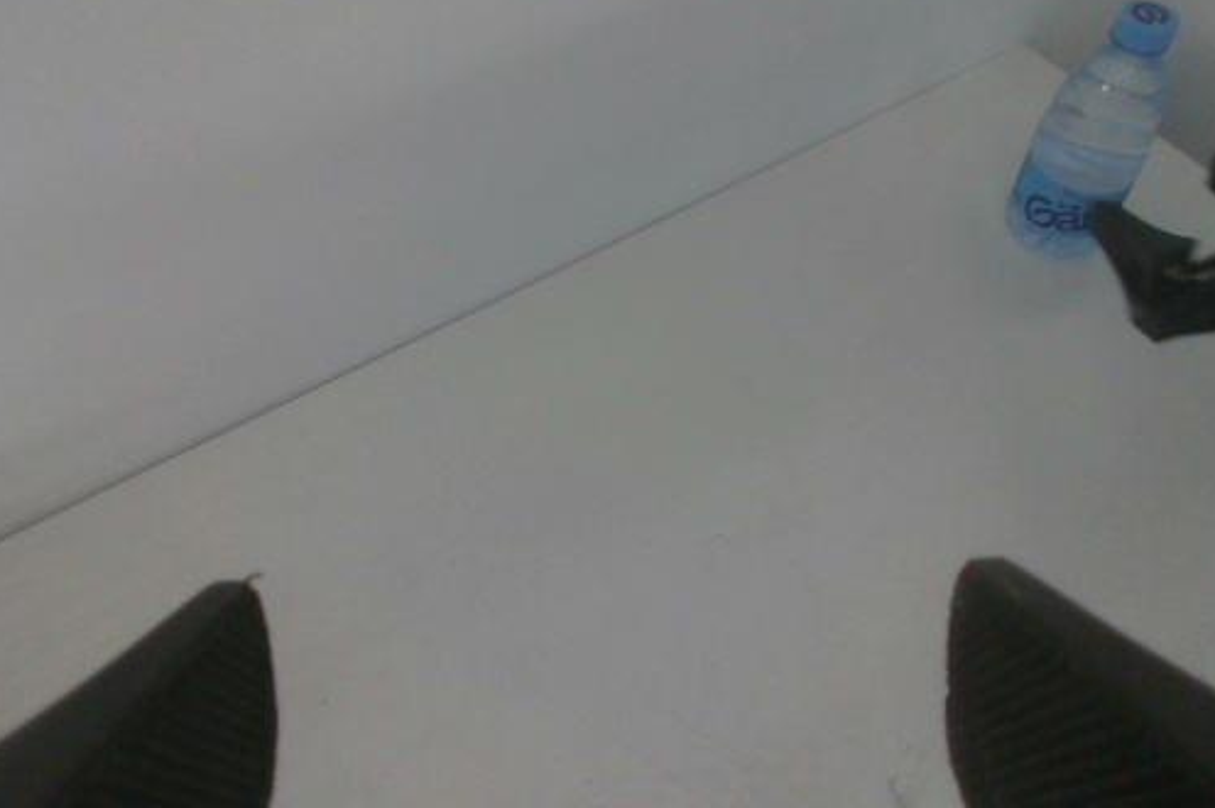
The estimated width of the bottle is 0.064 m.
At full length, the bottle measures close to 0.157 m.
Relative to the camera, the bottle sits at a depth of 0.640 m.
